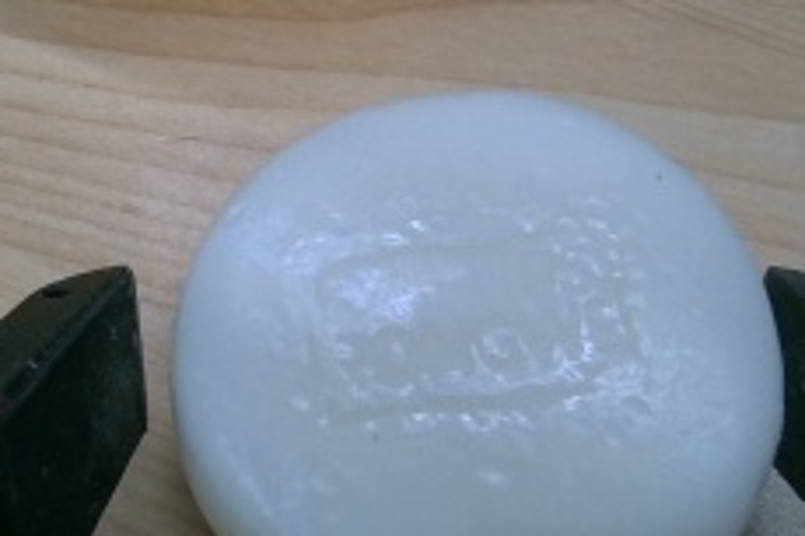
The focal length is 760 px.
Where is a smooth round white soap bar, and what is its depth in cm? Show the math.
Pixel: (481, 376)
Edges: (176, 387), (778, 387)
Apparent span = 778 − 176 = 602 px
True span ≈ 5.7 cm
Depth = focal length × true span ÷ apparent span = 760 × 5.7 ÷ 602 = 7.2 cm
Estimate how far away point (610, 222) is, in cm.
7.7
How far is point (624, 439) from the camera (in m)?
0.063
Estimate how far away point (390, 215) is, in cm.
8.2
